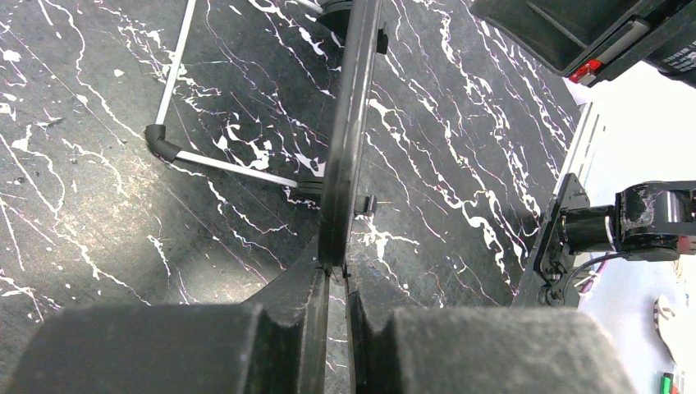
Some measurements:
Of pixel <579, 153> and pixel <511, 71>, which lies nearer to the camera? pixel <511, 71>
depth from camera for pixel <485, 134> around 0.435 m
I want the depth gap: how far behind pixel <230, 29> is pixel <588, 254>? around 0.271 m
Would pixel <565, 103> be farther from the viewpoint than pixel <533, 47>? Return a boolean. true
need distance pixel <511, 71> to pixel <485, 134> around 0.135 m
Straight-line distance, pixel <579, 153> to pixel <533, 47>? around 0.437 m
